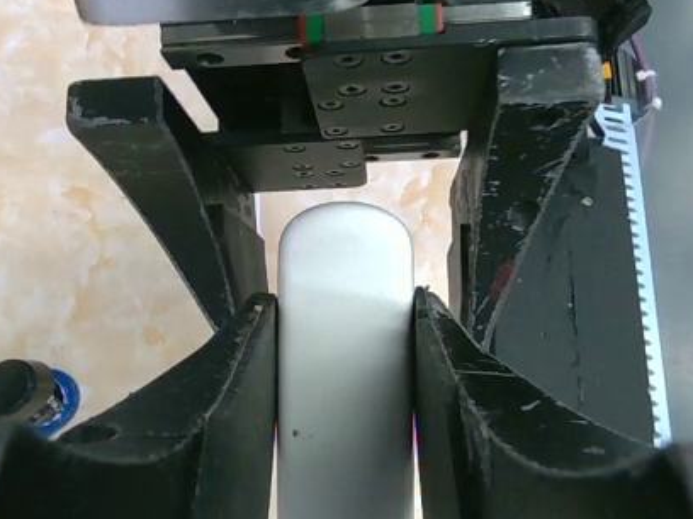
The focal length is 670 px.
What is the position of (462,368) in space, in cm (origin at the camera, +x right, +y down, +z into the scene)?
(1.7, 1.6, 9.8)

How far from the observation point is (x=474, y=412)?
82mm

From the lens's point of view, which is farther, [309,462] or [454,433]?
[309,462]

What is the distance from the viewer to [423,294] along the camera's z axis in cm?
14.3

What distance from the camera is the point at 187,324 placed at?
0.433m

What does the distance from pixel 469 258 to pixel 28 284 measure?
0.343 meters

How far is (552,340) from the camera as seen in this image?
0.474 m

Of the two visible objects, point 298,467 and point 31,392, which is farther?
point 31,392

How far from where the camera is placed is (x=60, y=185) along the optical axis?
45.1 centimetres

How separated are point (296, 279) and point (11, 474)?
0.097 meters

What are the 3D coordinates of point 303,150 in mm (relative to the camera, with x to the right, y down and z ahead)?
(-12, -31, 188)

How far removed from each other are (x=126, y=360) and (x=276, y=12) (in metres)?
0.365

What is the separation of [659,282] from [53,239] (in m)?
0.441

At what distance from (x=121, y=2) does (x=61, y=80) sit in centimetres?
44.3

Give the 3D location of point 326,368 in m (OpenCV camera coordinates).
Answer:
(-0.004, 0.022, 0.133)

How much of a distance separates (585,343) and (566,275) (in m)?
0.052

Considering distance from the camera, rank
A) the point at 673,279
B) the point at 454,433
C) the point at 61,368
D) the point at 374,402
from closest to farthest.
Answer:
the point at 454,433, the point at 374,402, the point at 61,368, the point at 673,279

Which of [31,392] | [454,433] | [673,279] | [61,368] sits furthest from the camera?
[673,279]

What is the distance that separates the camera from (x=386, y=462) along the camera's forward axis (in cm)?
13.3

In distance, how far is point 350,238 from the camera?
5.30 inches

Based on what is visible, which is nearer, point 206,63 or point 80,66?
point 206,63

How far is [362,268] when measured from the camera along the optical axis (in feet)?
0.439

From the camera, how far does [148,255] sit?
445mm
